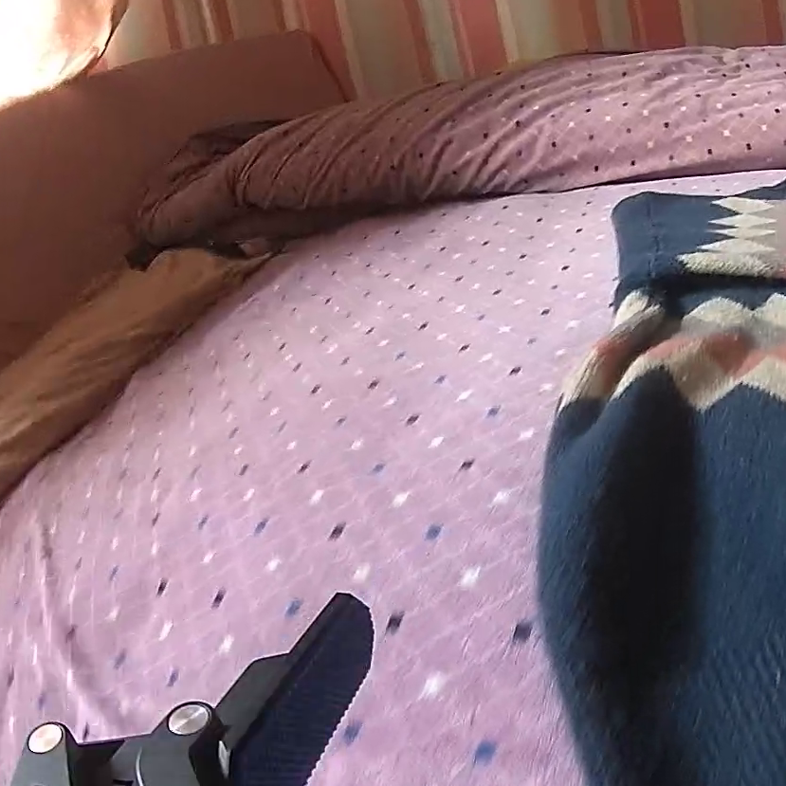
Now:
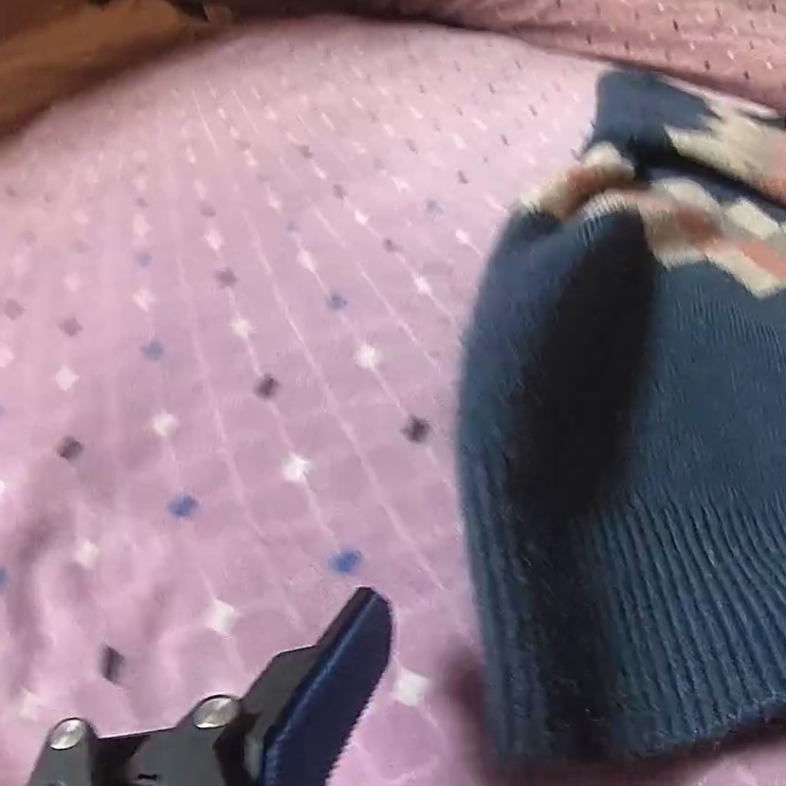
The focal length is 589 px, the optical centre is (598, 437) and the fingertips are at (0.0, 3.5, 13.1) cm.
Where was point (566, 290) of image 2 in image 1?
[615, 474]
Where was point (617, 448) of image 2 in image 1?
[684, 609]
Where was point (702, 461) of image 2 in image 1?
[762, 593]
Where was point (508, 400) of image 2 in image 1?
[580, 598]
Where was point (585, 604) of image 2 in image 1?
[670, 748]
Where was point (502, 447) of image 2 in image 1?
[579, 641]
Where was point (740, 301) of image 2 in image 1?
[777, 418]
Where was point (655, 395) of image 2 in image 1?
[712, 547]
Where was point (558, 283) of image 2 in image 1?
[607, 470]
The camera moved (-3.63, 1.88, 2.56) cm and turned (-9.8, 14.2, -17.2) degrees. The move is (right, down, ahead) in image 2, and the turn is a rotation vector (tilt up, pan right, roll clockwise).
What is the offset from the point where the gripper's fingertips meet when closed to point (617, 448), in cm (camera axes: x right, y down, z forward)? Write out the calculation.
In image 1: (684, 609)
Lens distortion: small
Without the rotation = (684, 609) rotated by (9.8, -14.2, 17.2) degrees = (500, 501)
Parallax in x = 500 − 617 = -117 px
Pixels from centre = 500 − 598 = -98 px
Depth = (focal length × move right − pixels from centre × move ahead) / parallax = (589 × (-3.63) − (-98) × 2.56) / (-117) = (-2138.07 − (-250.88)) / (-117) = -1887.19 / (-117) = 16.1 cm
Right of the camera = (x − centre x) × depth / focal length = (617 − 598) × 16.1 / 589 = 0.5 cm
Down from the camera = (y − centre y) × depth / focal length = (448 − 437) × 16.1 / 589 = 0.3 cm
Offset = (right, down, depth) − fingertips = (0.5, 0.3, 16.1) − (0.0, 3.5, 13.1) = (0.5, -3.2, 3.0) cm
Between the fingers? no
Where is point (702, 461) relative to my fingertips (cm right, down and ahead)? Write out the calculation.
In image 1: (762, 593)
Lens distortion: small
Without the rotation = (762, 593) rotated by (9.8, -14.2, 17.2) degrees = (576, 505)
Parallax in x = 576 − 702 = -126 px
Pixels from centre = 576 − 598 = -22 px
Depth = (focal length × move right − pixels from centre × move ahead) / parallax = (589 × (-3.63) − (-22) × 2.56) / (-126) = (-2138.07 − (-56.32)) / (-126) = -2081.75 / (-126) = 16.5 cm
Right of the camera = (x − centre x) × depth / focal length = (702 − 598) × 16.5 / 589 = 2.9 cm
Down from the camera = (y − centre y) × depth / focal length = (461 − 437) × 16.5 / 589 = 0.7 cm
Offset = (right, down, depth) − fingertips = (2.9, 0.7, 16.5) − (0.0, 3.5, 13.1) = (2.9, -2.8, 3.4) cm
Between the fingers? no
